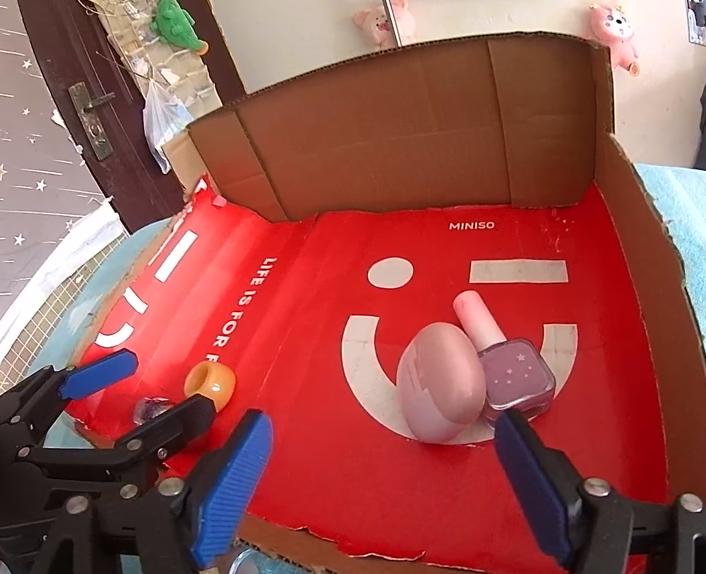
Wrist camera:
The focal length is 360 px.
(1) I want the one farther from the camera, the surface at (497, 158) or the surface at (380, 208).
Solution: The surface at (380, 208).
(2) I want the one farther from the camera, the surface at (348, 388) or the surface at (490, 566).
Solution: The surface at (348, 388).
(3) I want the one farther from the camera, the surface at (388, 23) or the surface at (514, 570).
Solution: The surface at (388, 23).
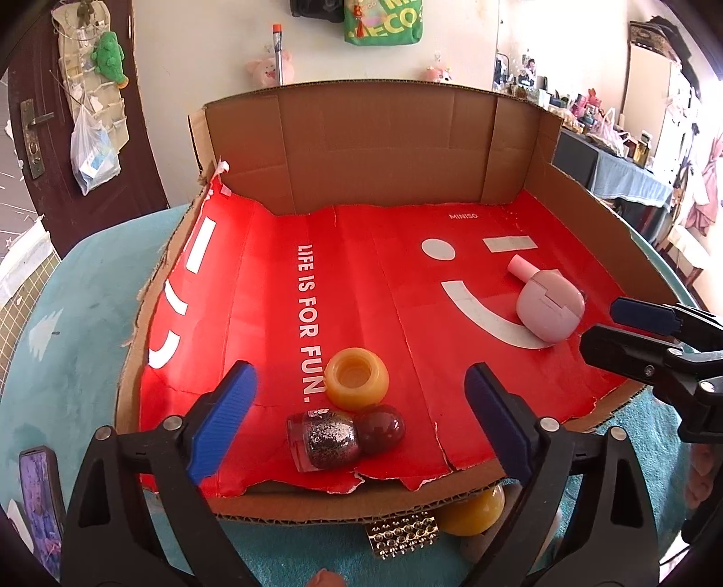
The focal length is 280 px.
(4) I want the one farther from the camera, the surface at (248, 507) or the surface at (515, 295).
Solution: The surface at (515, 295).
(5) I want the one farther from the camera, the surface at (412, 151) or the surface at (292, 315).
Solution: The surface at (412, 151).
